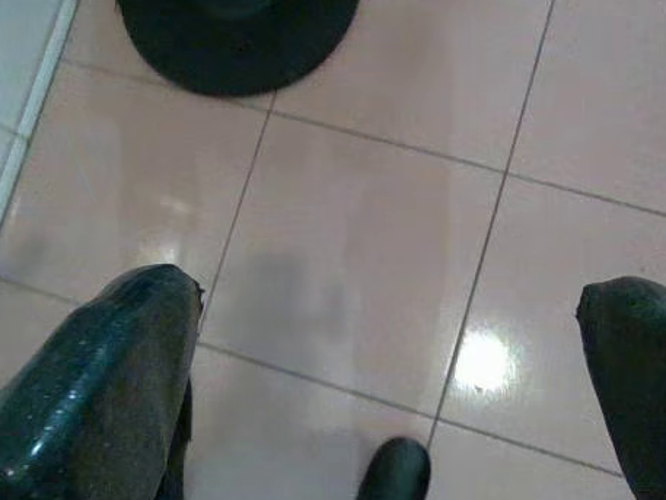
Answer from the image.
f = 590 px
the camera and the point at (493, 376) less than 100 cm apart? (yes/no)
yes
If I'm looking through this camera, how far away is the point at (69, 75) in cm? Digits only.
74
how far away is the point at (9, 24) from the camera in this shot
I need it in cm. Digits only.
68
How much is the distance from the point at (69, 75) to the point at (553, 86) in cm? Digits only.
58
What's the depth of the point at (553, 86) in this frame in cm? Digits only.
67
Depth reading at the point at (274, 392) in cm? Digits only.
66
